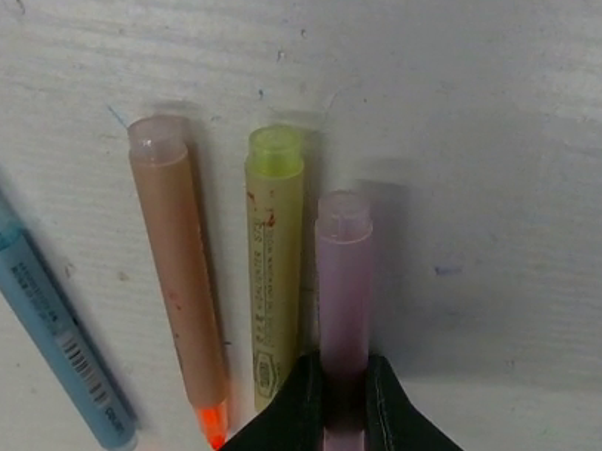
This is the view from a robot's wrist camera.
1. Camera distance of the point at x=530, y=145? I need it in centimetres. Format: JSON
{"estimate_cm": 10.5}
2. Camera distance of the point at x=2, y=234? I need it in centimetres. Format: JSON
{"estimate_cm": 14.2}
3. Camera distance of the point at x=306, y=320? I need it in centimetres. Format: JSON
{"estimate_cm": 13.8}
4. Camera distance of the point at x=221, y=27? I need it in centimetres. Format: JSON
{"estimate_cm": 10.7}
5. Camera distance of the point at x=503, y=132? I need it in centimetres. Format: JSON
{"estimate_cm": 10.5}
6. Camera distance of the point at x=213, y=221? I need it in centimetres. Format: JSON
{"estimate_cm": 13.1}
